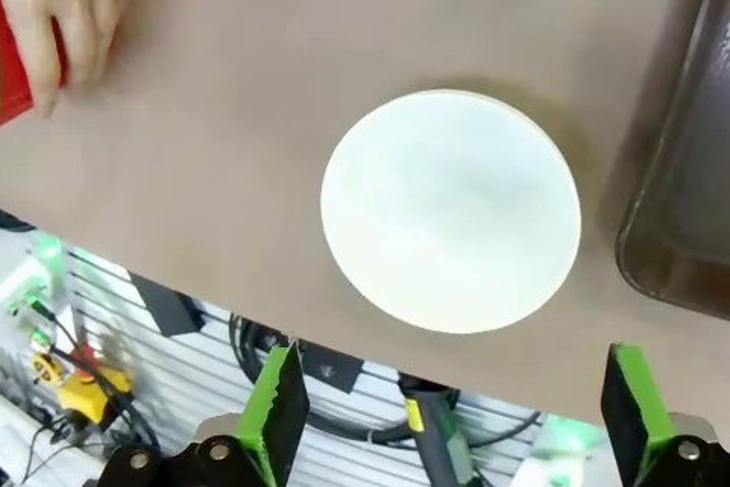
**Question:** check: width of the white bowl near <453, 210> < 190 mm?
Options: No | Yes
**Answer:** Yes

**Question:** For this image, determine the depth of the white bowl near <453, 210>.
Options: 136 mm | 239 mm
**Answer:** 239 mm

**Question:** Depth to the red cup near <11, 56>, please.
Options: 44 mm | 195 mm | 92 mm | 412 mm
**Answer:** 195 mm

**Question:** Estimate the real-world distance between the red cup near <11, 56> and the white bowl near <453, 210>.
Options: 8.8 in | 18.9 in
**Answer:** 8.8 in

